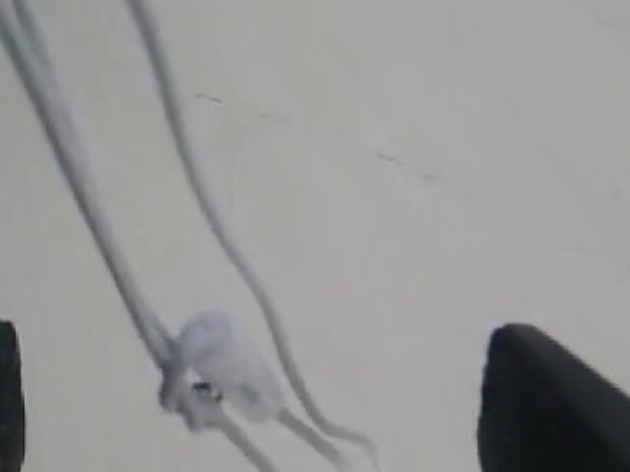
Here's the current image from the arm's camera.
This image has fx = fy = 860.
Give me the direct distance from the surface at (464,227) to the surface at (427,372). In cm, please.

Approx. 7.7 cm.

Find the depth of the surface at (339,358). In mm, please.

Approx. 404 mm.

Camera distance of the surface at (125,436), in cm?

Approx. 40.4 cm.

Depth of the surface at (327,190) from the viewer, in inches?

Approx. 18.0 in.

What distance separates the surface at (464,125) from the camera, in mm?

Approx. 463 mm.

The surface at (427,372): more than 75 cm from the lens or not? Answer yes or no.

No.

